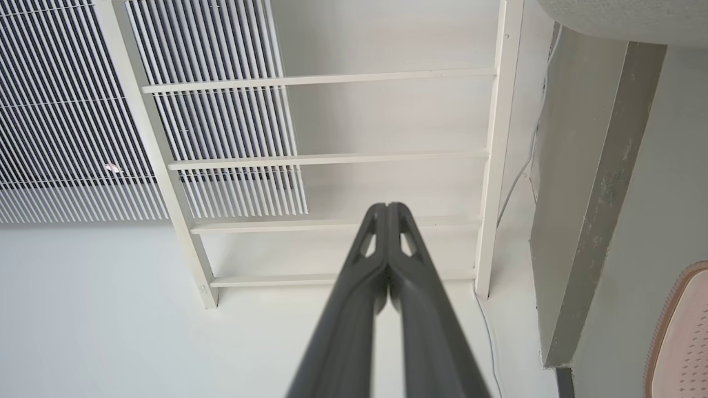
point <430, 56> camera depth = 920 mm
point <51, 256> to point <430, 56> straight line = 1438 mm
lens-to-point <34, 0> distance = 830 mm
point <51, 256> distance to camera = 1206 mm
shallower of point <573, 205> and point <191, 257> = point <573, 205>
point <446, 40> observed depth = 894 mm
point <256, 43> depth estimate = 752 mm
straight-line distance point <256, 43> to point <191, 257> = 625 mm
